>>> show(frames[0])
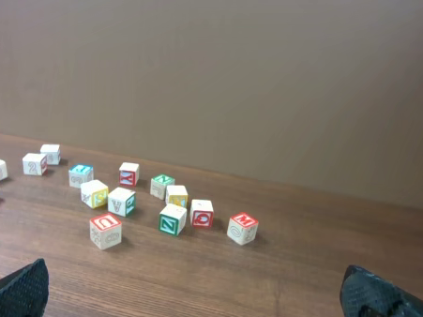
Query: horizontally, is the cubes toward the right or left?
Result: left
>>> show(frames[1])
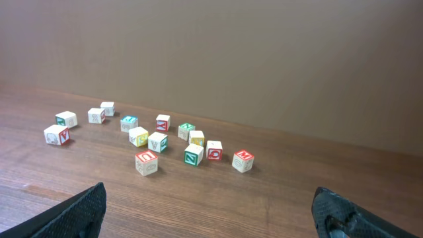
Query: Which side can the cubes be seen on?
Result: left
